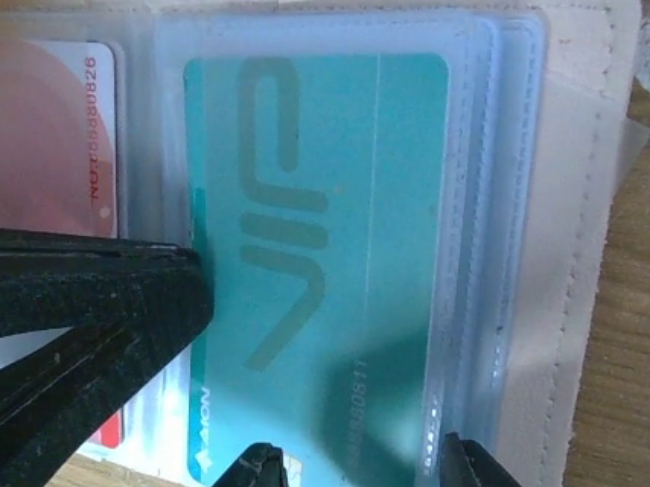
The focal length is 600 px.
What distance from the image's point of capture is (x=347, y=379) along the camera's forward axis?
0.102 m

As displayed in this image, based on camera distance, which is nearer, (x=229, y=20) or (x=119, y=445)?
(x=229, y=20)

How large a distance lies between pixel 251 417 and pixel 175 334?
0.022m

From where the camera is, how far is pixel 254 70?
0.103 m

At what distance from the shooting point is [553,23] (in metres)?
0.089

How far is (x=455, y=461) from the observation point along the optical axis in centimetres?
8.6

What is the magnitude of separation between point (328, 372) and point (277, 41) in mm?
57

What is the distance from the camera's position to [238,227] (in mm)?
110

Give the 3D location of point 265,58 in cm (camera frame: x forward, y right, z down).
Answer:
(10.2, -1.0, -3.1)

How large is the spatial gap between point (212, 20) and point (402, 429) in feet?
0.261

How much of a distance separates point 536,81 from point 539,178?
0.015 meters

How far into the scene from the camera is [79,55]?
12.3cm

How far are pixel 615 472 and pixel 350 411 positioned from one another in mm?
46

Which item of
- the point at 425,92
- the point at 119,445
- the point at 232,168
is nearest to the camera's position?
the point at 425,92

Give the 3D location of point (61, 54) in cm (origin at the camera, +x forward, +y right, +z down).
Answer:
(12.5, -5.3, -3.8)

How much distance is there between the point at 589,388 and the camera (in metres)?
0.095

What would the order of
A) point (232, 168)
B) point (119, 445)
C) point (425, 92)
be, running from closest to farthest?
point (425, 92) < point (232, 168) < point (119, 445)

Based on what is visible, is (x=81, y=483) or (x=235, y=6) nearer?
(x=235, y=6)

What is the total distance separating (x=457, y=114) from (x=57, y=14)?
3.52 inches

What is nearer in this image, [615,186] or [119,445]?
[615,186]

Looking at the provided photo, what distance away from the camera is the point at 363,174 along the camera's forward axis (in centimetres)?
9.5

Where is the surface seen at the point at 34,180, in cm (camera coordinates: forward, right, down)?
(13.2, -6.3, -1.3)

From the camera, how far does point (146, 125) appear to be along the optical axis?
120 millimetres
